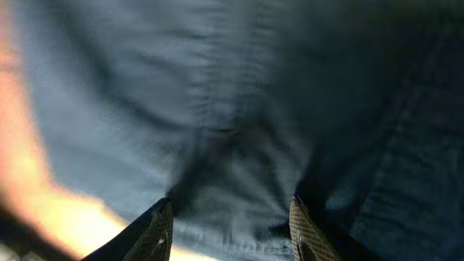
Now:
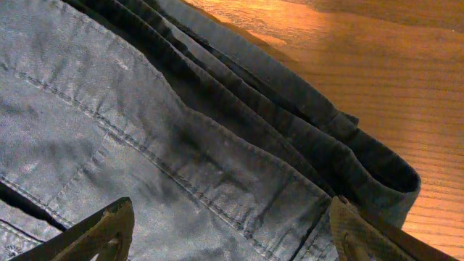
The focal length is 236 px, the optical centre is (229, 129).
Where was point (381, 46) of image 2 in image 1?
out of view
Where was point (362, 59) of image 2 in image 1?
out of view
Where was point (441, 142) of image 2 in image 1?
out of view
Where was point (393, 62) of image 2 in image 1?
out of view
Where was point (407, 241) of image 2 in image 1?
on the gripper
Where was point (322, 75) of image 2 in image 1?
out of view
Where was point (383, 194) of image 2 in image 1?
moved
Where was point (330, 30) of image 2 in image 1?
out of view
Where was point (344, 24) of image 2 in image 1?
out of view
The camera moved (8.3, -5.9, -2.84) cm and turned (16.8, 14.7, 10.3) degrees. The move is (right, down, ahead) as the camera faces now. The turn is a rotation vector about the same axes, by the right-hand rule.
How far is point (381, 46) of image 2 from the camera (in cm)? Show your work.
Same point in image 1: out of view, so can't triangulate
Depth by eye ~ 12.8 cm
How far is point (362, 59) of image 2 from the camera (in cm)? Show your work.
Same point in image 1: out of view, so can't triangulate
Depth by eye ~ 13.0 cm
